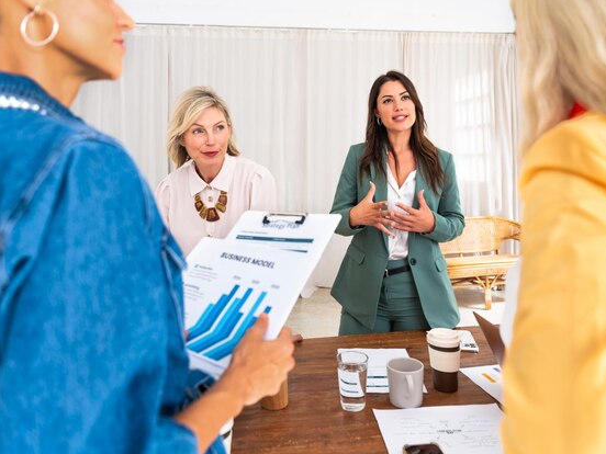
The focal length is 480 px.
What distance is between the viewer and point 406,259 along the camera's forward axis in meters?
2.19

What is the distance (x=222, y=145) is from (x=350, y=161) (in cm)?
63

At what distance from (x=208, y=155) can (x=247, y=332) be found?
1657 millimetres

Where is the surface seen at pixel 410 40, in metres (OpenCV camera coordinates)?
(1.32, -2.32, 6.05)

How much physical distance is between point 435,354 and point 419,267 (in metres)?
0.86

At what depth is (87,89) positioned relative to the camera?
5.62m

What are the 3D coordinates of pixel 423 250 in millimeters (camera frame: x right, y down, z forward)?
(537, 106, 2185)

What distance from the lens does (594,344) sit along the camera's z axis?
565 mm

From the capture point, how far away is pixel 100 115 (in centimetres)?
569

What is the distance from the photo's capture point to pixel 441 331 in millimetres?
1408

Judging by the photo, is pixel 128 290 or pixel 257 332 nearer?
pixel 128 290

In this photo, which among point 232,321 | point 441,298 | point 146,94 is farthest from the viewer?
point 146,94

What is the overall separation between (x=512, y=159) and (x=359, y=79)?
2.24 m

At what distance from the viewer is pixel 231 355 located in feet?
2.36

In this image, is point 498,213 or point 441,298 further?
point 498,213

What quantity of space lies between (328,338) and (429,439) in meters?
0.66

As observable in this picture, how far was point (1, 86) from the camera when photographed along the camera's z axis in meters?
0.56

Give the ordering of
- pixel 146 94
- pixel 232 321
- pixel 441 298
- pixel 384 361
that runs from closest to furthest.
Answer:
pixel 232 321, pixel 384 361, pixel 441 298, pixel 146 94

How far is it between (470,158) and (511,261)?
1.73 metres

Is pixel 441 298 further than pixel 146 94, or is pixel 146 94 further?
pixel 146 94

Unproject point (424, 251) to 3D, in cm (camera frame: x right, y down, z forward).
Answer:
(54, 11, 219)

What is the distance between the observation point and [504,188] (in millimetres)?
6320

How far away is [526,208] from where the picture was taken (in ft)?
2.16
